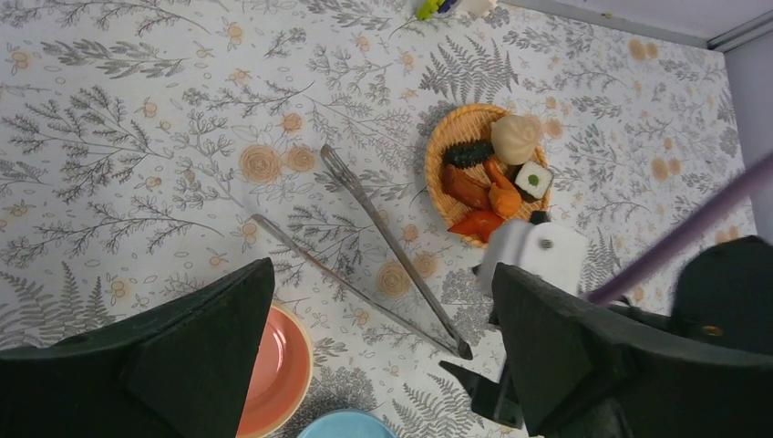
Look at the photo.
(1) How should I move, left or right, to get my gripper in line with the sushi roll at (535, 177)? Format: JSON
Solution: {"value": "right"}
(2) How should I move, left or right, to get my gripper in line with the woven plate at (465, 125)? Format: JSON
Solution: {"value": "right"}
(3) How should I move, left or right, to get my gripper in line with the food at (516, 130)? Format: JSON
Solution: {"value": "right"}
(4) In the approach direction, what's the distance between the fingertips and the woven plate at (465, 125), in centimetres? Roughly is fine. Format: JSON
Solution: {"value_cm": 31}
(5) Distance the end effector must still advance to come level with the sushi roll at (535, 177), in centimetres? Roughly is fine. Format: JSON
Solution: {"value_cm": 27}
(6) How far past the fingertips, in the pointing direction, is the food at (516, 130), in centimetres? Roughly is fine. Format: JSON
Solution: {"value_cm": 29}
